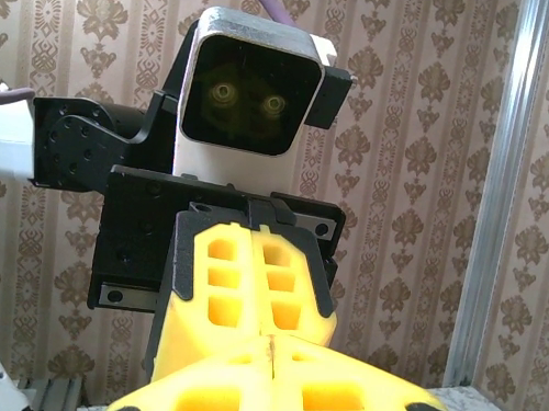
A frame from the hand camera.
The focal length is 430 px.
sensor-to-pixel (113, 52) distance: 60.5 centimeters
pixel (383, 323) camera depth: 83.9 centimeters
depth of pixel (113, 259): 16.5 centimeters
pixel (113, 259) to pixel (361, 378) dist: 12.1 centimeters
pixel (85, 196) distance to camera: 62.9 centimeters
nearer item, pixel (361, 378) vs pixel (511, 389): pixel (361, 378)
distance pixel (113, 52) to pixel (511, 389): 89.9 centimeters
